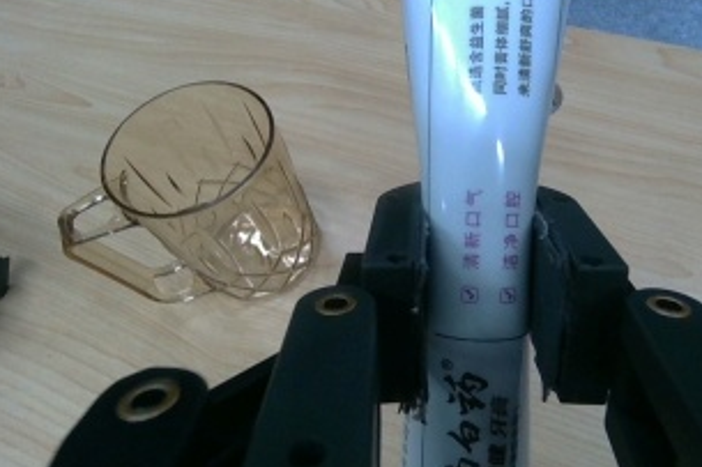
The real width of the cup is roughly 10.6 centimeters.
Measured from the camera, the cup is 28.9 centimeters away.
